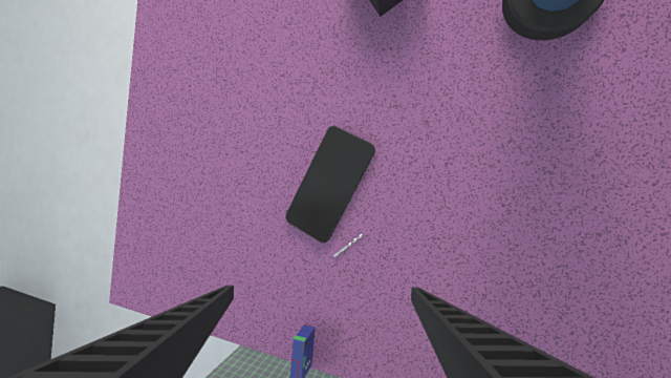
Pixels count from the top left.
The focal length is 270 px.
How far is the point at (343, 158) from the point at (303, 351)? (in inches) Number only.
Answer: 9.5
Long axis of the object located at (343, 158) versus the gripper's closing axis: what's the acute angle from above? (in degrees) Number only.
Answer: 63
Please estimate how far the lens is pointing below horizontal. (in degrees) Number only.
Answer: 75
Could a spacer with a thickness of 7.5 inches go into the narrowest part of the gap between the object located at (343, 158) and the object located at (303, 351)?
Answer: nope
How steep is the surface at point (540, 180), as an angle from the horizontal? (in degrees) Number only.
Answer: 0
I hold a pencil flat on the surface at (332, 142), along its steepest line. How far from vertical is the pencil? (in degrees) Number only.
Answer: 90
